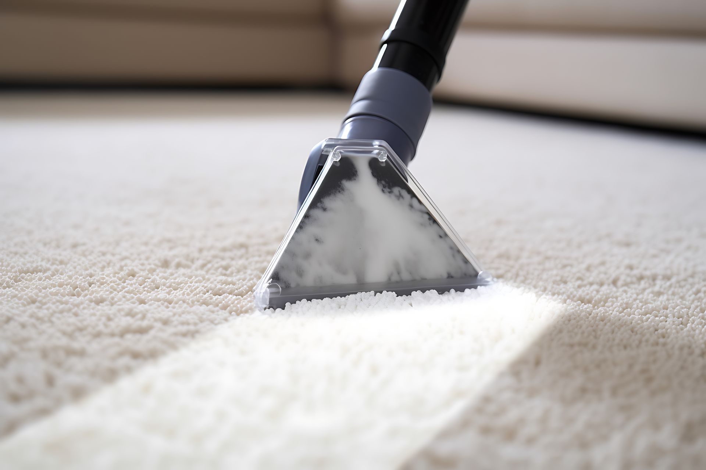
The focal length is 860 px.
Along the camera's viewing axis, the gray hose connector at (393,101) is 44.3 cm out.
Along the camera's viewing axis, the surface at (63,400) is 32.3 cm out.
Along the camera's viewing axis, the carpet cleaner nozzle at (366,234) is 41.4 cm out.
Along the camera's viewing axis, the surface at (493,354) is 36.0 cm out.
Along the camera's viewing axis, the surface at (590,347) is 36.9 cm out.
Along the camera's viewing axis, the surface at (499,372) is 34.8 cm out.
